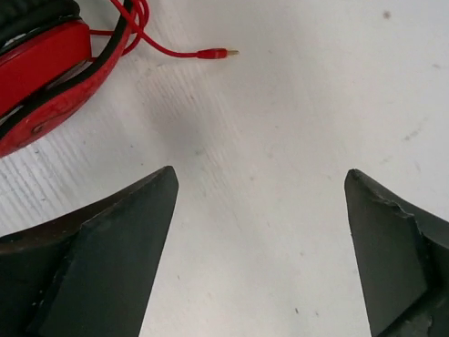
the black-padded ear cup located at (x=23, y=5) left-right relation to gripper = left
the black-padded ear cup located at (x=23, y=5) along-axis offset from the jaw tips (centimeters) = 5.1
